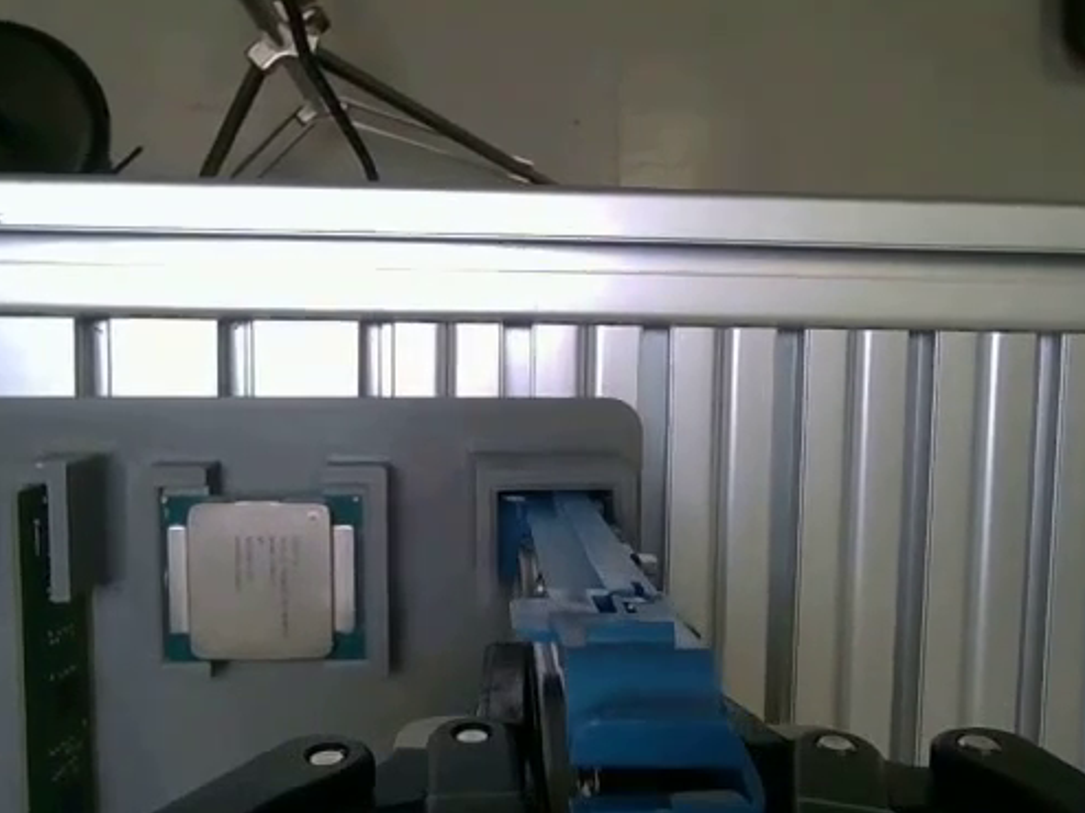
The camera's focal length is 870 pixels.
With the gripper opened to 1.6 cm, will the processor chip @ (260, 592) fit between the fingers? no
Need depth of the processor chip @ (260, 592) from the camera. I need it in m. Close to 0.228 m.
